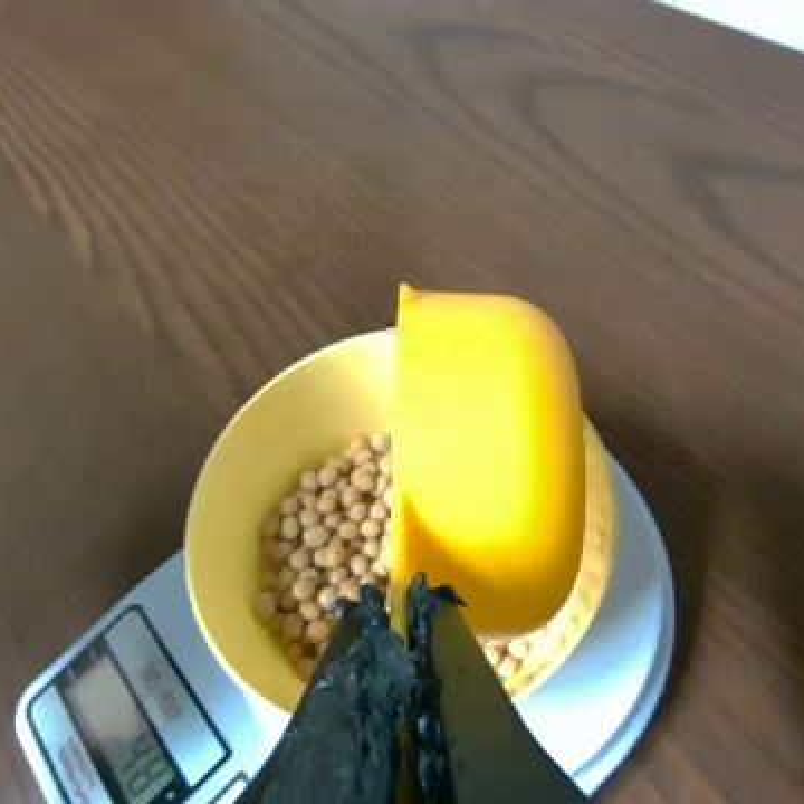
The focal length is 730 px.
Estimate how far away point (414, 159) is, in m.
0.395
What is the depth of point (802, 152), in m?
0.343
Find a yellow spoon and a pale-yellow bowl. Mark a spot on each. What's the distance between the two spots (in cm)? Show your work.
Yellow spoon: at (487, 420), depth ~ 11.2 cm
Pale-yellow bowl: at (324, 403), depth ~ 23.7 cm
Gap across the image ~ 3.4 cm
Depth gap = 23.7 - 11.2 = 12.5 cm
Straight-line distance = sqrt(gap across the image**2 + depth gap**2) = sqrt(3.4**2 + 12.5**2) = 13.0 cm
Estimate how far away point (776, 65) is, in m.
0.378
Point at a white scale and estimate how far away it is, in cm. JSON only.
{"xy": [141, 729], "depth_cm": 24.4}
